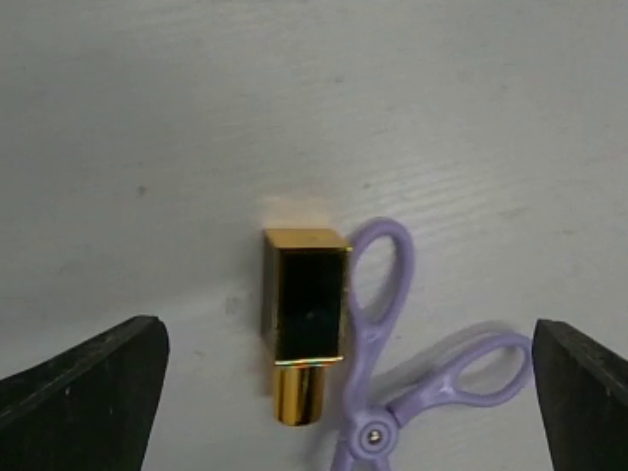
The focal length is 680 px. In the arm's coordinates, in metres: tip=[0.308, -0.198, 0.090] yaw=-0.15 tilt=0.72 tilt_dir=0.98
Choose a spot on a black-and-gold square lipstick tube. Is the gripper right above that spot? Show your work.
Black-and-gold square lipstick tube: pixel (301, 299)
Spot straight below the gripper: (291, 275)
Gap right in the image: about 0.003 m
Gap up in the image: about -0.008 m
Image right, in the arm's axes = (cos(yaw), sin(yaw)) = (cos(-0.15), sin(-0.15)) = (0.989, -0.149)
Image up, in the arm's axes = (-sin(yaw), cos(yaw)) = (0.149, 0.989)
Move = gap right * image right + gap up * image up = 0.003 * (0.989, -0.149) + (-0.008) * (0.149, 0.989) = (0.002, -0.008) m
Goal = tip + move = (0.308, -0.198) + (0.002, -0.008) = (0.310, -0.206) m
Distance to move = sqrt(0.002^2 + (-0.008)^2) = 0.008 m
Lined up (within 0.02 m)? 0.008 < 0.02, so yes
